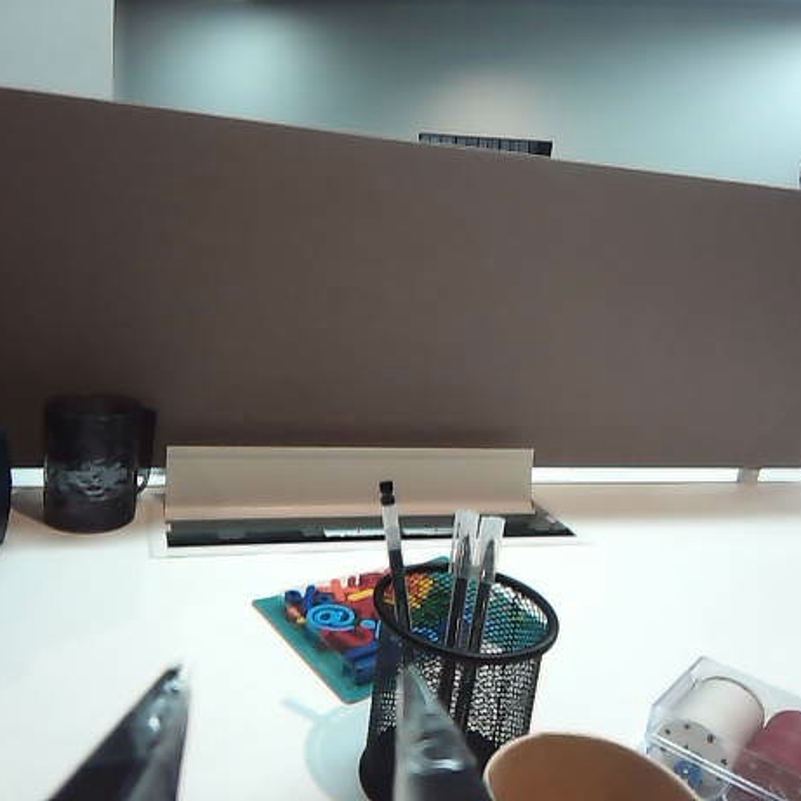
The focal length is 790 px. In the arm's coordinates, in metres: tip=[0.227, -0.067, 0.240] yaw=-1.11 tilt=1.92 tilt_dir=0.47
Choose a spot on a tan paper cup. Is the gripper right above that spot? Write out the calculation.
Tan paper cup: pixel (541, 767)
Spot straight below the gripper: below the picture
Error right in the picture ≈ 0.081 m
Error up in the picture ≈ 0.186 m
Picture right, in the arm's axes = (cos(yaw), sin(yaw)) = (cos(-1.11), sin(-1.11)) = (0.445, -0.896)
Picture up, in the arm's axes = (-sin(yaw), cos(yaw)) = (0.896, 0.445)
Move = error right × picture right + error up × picture up = 0.081 × (0.445, -0.896) + 0.186 × (0.896, 0.445) = (0.203, 0.010) m
Target = tip + move = (0.227, -0.067) + (0.203, 0.010) = (0.430, -0.057) m
Distance to move = √(0.203² + 0.010²) = 0.203 m
Lined up (within 0.02 m)? 0.203 ≥ 0.02, so no
